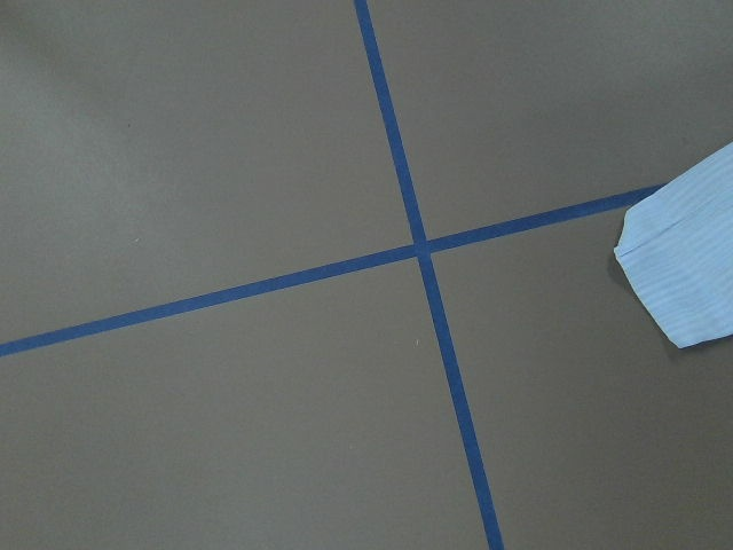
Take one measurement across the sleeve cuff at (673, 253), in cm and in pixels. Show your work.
Actual size ≈ 11.7 cm
Endpoints: (673, 180), (673, 344)
Size in the image = 344 - 180 = 164 px
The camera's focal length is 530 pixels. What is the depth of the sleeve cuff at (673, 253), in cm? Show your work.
Depth = focal length · actual size / size in the image = 530 · 11.7 / 164 = 37.8 cm
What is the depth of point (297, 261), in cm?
40.5
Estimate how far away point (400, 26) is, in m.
0.42
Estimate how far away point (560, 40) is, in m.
0.41
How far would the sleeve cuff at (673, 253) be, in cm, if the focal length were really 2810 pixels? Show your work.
Depth = focal length · actual size / size in the image = 2810 · 11.7 / 164 = 200.5 cm
